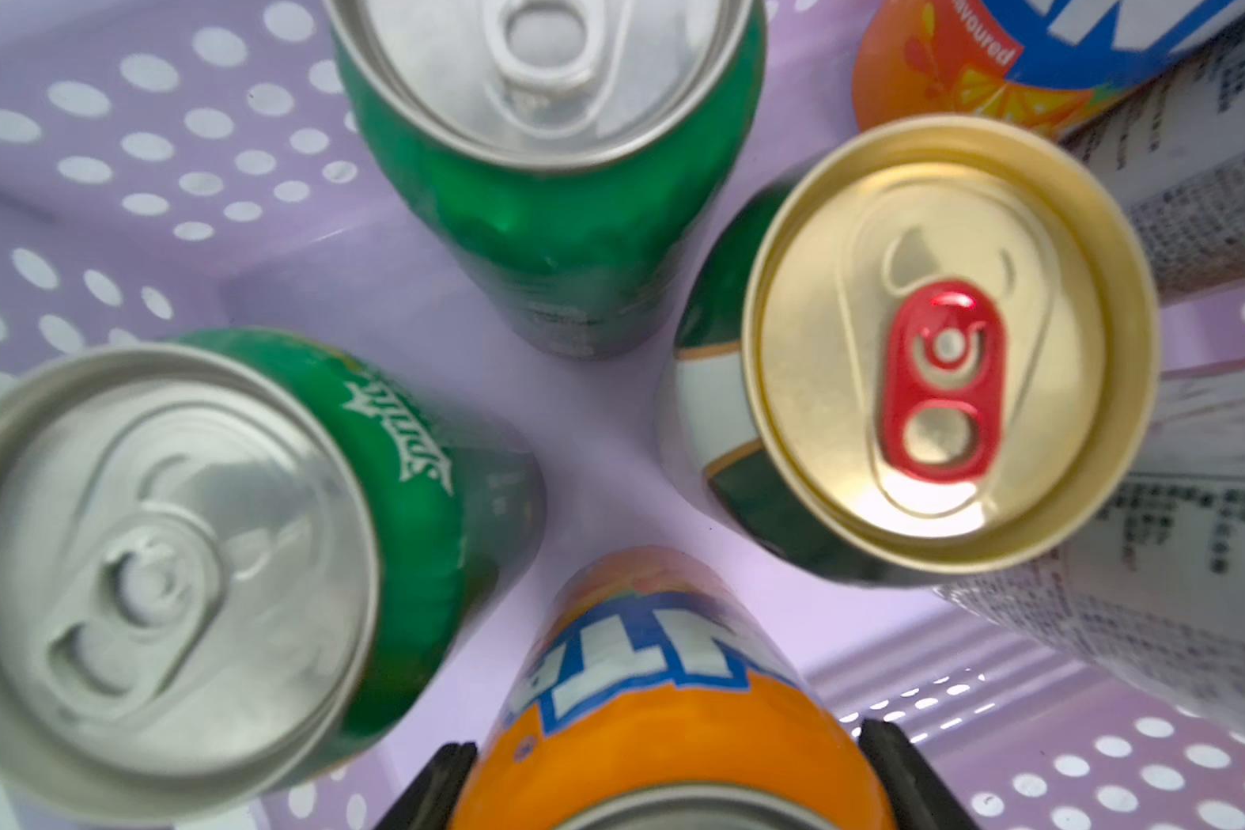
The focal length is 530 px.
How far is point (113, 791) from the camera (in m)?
0.07
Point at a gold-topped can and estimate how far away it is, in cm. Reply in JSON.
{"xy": [912, 380], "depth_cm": 6.8}
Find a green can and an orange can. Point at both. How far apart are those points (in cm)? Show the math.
Green can: at (216, 534), depth ≈ 6.4 cm
Orange can: at (669, 798), depth ≈ 5.7 cm
Gap across the image ≈ 6.0 cm
Depth gap = 6.4 − 5.7 = 0.7 cm
Distance = √(gap across the image² + depth gap²) = √(6.0² + 0.7²) = 6.0 cm
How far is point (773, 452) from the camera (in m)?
0.07
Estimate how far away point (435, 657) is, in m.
0.08
